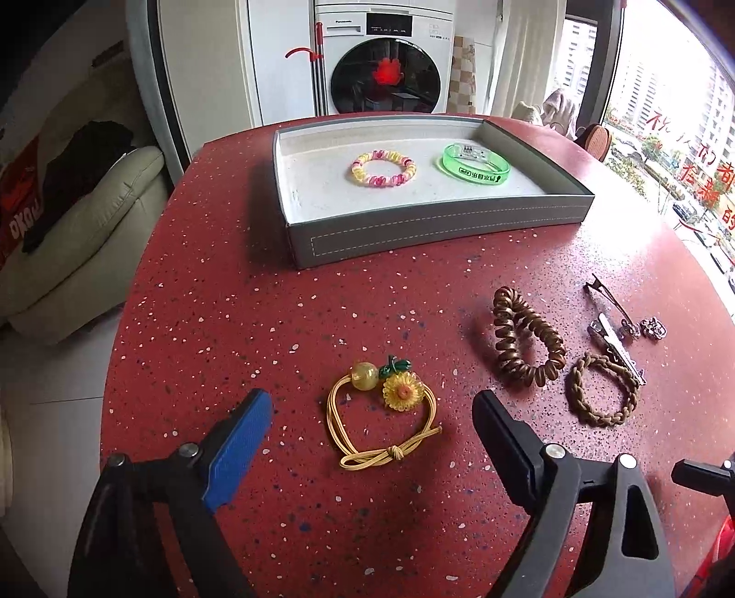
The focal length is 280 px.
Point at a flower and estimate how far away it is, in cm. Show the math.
Location: (402, 389)
Edges: (384, 398), (422, 384)
Span in pixels = sqrt((422 - 384)^2 + (398 - 384)^2) = 40 px
Actual span: about 1.9 cm
Depth = focal length * actual span / span in pixels = 280 * 1.9 / 40 = 13.3 cm
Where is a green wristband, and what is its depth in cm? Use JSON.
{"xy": [494, 171], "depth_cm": 26.2}
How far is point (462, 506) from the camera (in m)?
0.102
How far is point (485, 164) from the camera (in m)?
0.272
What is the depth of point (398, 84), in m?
0.945
